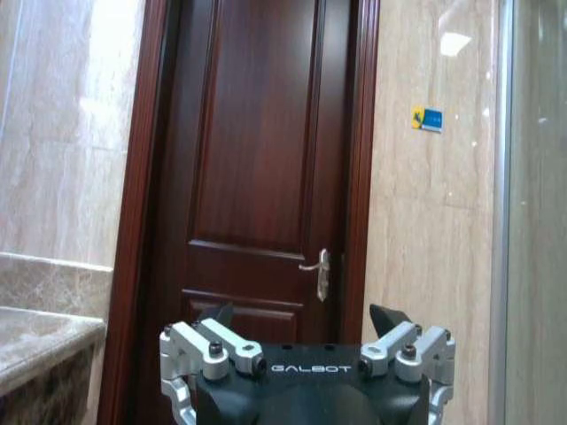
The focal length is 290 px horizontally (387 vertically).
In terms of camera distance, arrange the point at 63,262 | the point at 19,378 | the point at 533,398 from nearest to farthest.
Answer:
the point at 19,378 → the point at 63,262 → the point at 533,398

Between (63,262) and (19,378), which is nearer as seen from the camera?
(19,378)

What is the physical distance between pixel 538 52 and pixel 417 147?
23.95 inches

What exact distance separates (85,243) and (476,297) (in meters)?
1.396

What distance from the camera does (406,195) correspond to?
1064mm

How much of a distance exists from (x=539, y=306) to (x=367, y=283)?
67.3 cm

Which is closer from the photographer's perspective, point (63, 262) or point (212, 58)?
point (63, 262)

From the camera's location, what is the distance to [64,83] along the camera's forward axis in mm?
974

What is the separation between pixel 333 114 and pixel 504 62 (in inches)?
27.42

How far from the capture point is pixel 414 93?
1.100 metres

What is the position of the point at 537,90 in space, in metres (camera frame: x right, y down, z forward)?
(0.996, -0.378, 1.145)

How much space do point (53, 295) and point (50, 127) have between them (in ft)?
1.386

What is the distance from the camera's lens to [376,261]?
103.4 cm

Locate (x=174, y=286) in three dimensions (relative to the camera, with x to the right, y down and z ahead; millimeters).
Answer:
(-407, 188, 1030)

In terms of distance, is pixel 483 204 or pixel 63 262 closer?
pixel 63 262

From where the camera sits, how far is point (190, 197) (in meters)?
1.058

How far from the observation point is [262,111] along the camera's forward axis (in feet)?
3.666

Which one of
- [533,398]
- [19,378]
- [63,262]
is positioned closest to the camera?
[19,378]

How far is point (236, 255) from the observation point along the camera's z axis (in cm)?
106.9

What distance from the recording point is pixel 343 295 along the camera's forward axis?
3.359 ft

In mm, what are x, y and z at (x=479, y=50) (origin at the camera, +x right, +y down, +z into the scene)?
(772, -504, 1153)

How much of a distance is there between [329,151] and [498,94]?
27.51 inches

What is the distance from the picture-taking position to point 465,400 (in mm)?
1035
